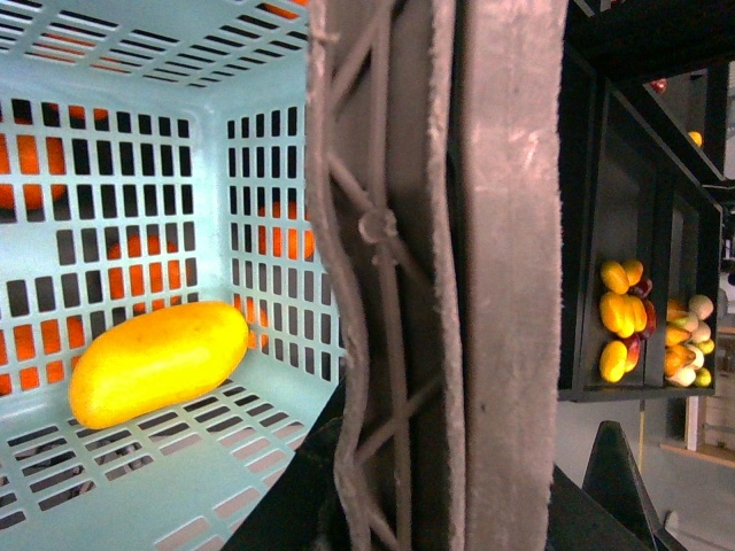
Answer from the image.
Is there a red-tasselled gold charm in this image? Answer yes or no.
No
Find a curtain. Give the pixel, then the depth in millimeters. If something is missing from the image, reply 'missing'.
missing
Please report the distance between the lens and the mango seen at 159,362. If something is missing from the image, reply 'missing'.
Roughly 277 millimetres from the viewpoint.
what depth is point 192,510 at
Estimated at 228 millimetres.
